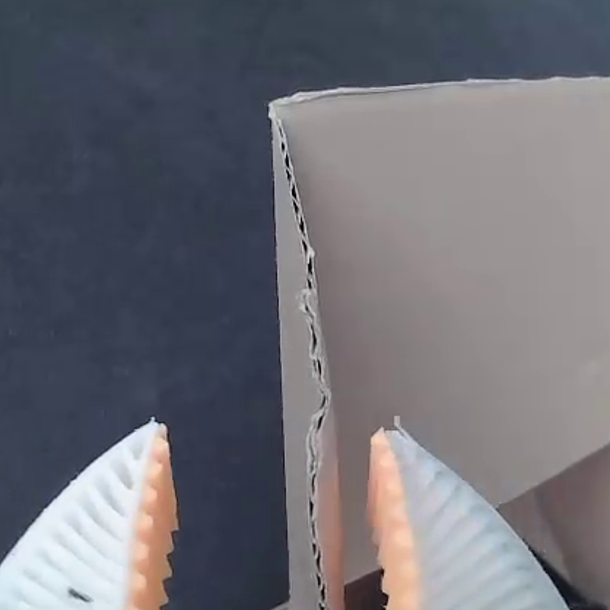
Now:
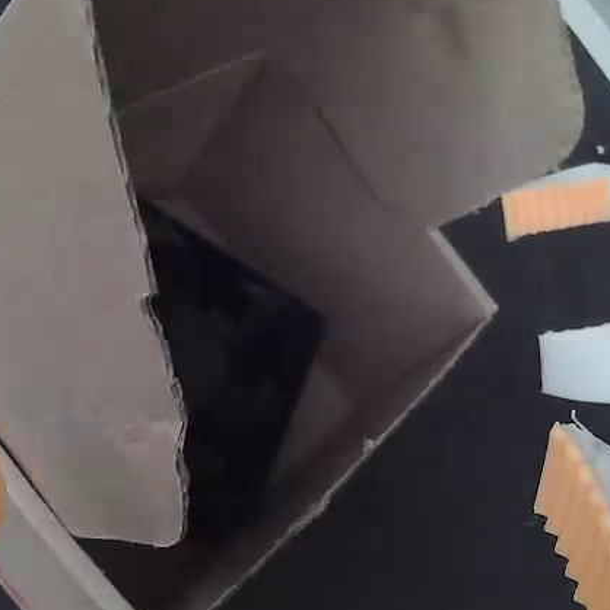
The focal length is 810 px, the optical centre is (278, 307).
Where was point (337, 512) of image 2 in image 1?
out of view
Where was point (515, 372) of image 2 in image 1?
out of view
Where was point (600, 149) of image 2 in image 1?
out of view
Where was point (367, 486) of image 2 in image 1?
out of view
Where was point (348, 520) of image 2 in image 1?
out of view
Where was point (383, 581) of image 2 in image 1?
out of view
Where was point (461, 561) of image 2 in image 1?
out of view
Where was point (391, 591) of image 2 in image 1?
out of view
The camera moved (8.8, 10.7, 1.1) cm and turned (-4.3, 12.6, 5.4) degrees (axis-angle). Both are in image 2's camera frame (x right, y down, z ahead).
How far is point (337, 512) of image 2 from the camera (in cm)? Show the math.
Match in image 1: out of view, so can't triangulate
Depth ≈ 32.3 cm
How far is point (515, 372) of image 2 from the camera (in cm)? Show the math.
Match in image 1: out of view, so can't triangulate
Depth ≈ 40.8 cm
